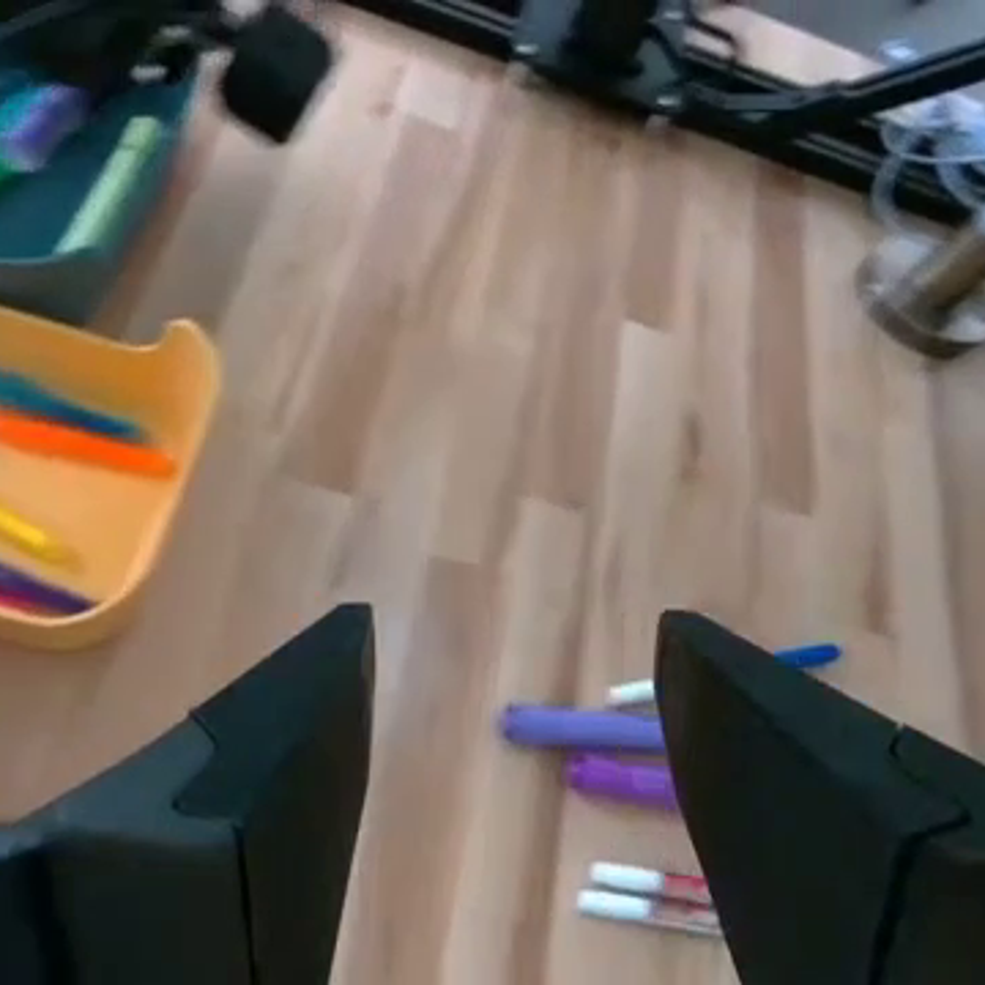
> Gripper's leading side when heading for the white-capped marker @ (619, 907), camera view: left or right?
Right
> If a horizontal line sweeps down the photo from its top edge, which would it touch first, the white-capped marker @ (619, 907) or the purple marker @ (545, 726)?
The purple marker
